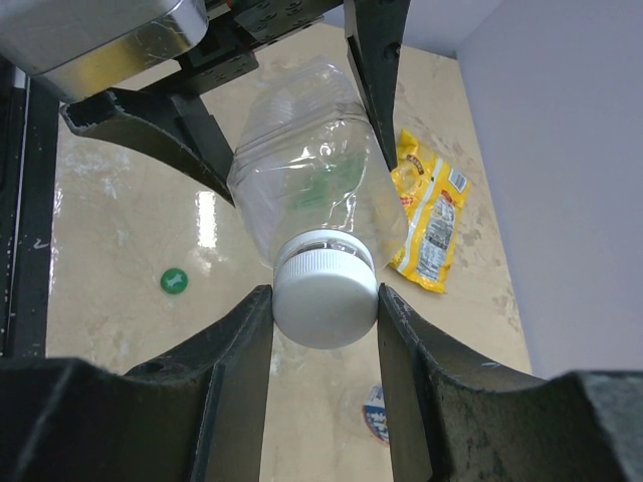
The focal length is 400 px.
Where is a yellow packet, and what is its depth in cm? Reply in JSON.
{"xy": [432, 188], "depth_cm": 65.2}
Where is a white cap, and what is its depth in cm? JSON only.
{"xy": [325, 298], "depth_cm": 13.6}
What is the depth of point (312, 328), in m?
0.142
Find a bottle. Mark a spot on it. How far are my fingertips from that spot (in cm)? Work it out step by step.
Where the fingertips would meet: at (325, 294), depth ≈ 14.9 cm
Bottle: at (317, 203), depth ≈ 17.1 cm
Ahead = object depth - fingertip depth = 17.1 - 14.9 = 2.2 cm
Right of the fingertips ≈ -0.4 cm
Down from the fingertips ≈ -3.7 cm
Distance = √(ahead² + right² + down²) = √(2.2² + (-0.4)² + (-3.7)²) = 4.3 cm
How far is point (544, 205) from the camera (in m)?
0.671
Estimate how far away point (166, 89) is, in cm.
18.3
